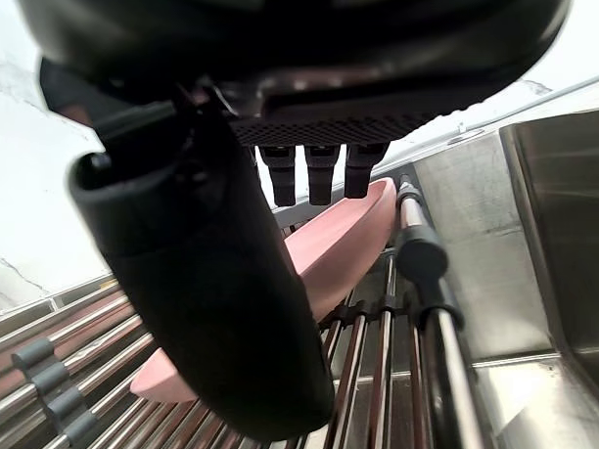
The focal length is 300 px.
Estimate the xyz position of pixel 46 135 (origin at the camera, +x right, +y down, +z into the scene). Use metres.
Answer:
(-0.485, -0.171, 0.565)

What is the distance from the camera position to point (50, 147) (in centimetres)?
56.9

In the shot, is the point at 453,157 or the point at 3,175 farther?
the point at 3,175

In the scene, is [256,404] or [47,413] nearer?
[256,404]

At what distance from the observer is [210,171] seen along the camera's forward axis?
0.050 meters

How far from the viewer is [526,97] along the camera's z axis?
0.314 m

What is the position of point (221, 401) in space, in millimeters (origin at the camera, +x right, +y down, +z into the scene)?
(-17, 39, 65)

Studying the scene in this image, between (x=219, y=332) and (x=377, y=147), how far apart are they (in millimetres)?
84

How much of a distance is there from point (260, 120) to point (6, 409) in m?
0.185

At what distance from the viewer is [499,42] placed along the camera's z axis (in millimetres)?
47

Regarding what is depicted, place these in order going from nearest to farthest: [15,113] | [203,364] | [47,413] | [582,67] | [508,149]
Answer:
[203,364] < [47,413] < [508,149] < [582,67] < [15,113]

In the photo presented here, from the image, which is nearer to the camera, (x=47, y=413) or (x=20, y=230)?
(x=47, y=413)

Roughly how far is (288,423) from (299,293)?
1.32 inches

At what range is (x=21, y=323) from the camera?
477 mm

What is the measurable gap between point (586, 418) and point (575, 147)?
17.0cm

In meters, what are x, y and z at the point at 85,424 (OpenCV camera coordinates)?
(-0.116, 0.108, 0.158)

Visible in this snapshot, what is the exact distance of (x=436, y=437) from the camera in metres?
0.065

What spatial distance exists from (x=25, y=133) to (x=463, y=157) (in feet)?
2.521

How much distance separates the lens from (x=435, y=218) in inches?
8.99

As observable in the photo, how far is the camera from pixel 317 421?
0.075m

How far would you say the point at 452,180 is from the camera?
0.725 ft

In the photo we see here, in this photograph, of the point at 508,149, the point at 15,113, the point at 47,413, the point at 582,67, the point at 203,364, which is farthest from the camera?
the point at 15,113

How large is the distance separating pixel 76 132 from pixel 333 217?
52.5 cm
